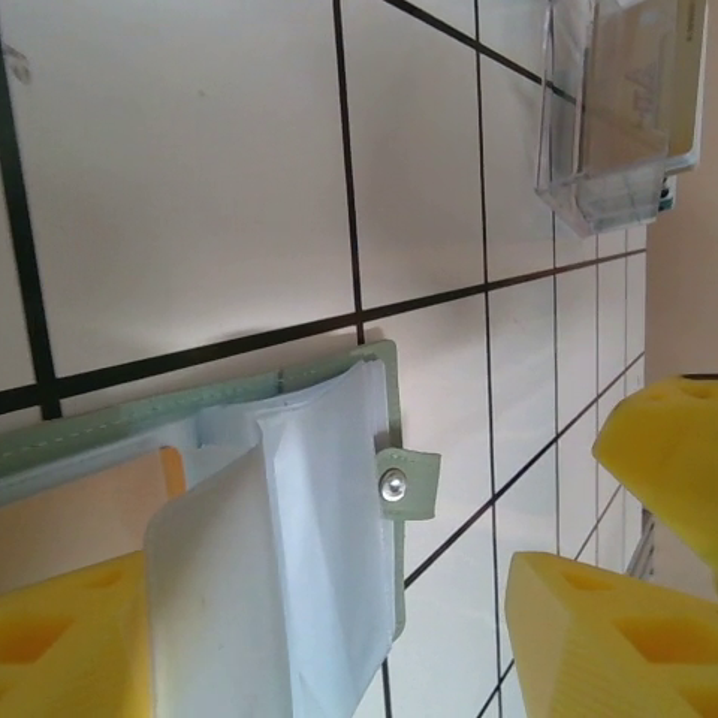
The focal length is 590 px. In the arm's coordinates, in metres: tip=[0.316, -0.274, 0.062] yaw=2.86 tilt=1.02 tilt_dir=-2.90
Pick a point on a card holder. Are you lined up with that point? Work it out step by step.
Card holder: pixel (41, 440)
Where the gripper would land if lowered vertically: (144, 522)
Offset right in the image: about -0.022 m
Offset up in the image: about 0.020 m
Image right, in the arm's axes = (cos(yaw), sin(yaw)) = (cos(2.86), sin(2.86)) = (-0.961, 0.278)
Image up, in the arm's axes = (-sin(yaw), cos(yaw)) = (-0.278, -0.961)
Move = offset right * image right + offset up * image up = -0.022 * (-0.961, 0.278) + 0.020 * (-0.278, -0.961) = (0.016, -0.025) m
Target = tip + move = (0.316, -0.274) + (0.016, -0.025) = (0.332, -0.299) m
Distance to move = sqrt(0.016^2 + (-0.025)^2) = 0.030 m
Lined up (within 0.02 m)? 0.030 >= 0.02, so no
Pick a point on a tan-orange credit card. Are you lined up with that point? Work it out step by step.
Tan-orange credit card: pixel (26, 536)
Where the gripper would land if lowered vertically: (144, 522)
Offset right in the image: about -0.025 m
Offset up in the image: about 0.003 m
Image right, in the arm's axes = (cos(yaw), sin(yaw)) = (cos(2.86), sin(2.86)) = (-0.961, 0.278)
Image up, in the arm's axes = (-sin(yaw), cos(yaw)) = (-0.278, -0.961)
Move = offset right * image right + offset up * image up = -0.025 * (-0.961, 0.278) + 0.003 * (-0.278, -0.961) = (0.023, -0.010) m
Target = tip + move = (0.316, -0.274) + (0.023, -0.010) = (0.339, -0.284) m
Distance to move = sqrt(0.023^2 + (-0.010)^2) = 0.025 m
Lined up (within 0.02 m)? 0.025 >= 0.02, so no
